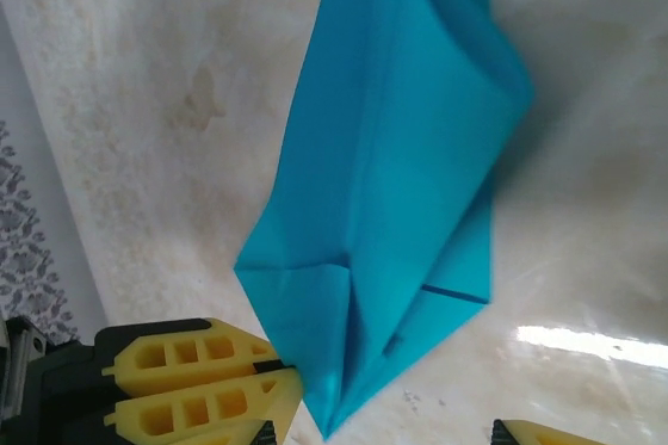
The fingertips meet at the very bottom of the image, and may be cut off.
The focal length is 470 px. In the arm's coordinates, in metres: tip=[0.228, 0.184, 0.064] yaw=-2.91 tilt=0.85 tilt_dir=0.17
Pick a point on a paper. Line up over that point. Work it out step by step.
Paper: at (422, 147)
Where the gripper would land: (536, 341)
Gap right in the picture ~ -0.034 m
Gap up in the picture ~ 0.049 m
Picture right, in the arm's axes = (cos(yaw), sin(yaw)) = (cos(-2.91), sin(-2.91)) = (-0.973, -0.230)
Picture up, in the arm's axes = (-sin(yaw), cos(yaw)) = (0.230, -0.973)
Move = gap right * picture right + gap up * picture up = -0.034 * (-0.973, -0.230) + 0.049 * (0.230, -0.973) = (0.044, -0.040) m
Target = tip + move = (0.228, 0.184) + (0.044, -0.040) = (0.272, 0.144) m
Length of the move = sqrt(0.044**2 + (-0.040)**2) = 0.059 m
Lined up already (within 0.02 m)? 0.059 >= 0.02, so no
